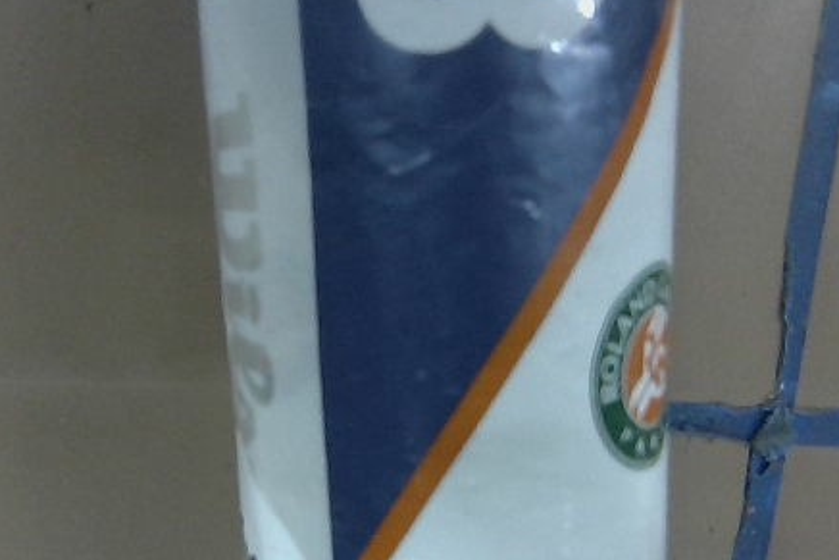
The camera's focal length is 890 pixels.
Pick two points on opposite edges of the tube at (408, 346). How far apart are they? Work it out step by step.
Actual size: about 6.2 cm
Endpoints: (228, 346), (666, 346)
Size in the image = 666 - 228 = 438 px
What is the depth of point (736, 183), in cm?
20.3
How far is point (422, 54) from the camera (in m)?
0.101
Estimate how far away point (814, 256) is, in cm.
21.1
